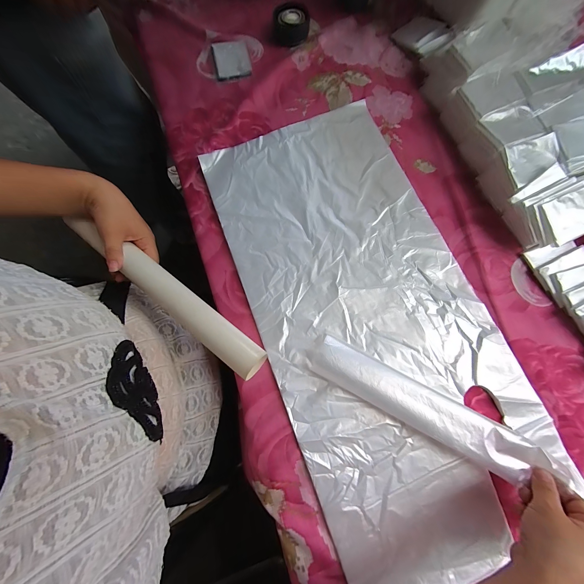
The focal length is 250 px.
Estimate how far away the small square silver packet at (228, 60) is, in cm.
46.0
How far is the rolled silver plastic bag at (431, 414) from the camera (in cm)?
30.5
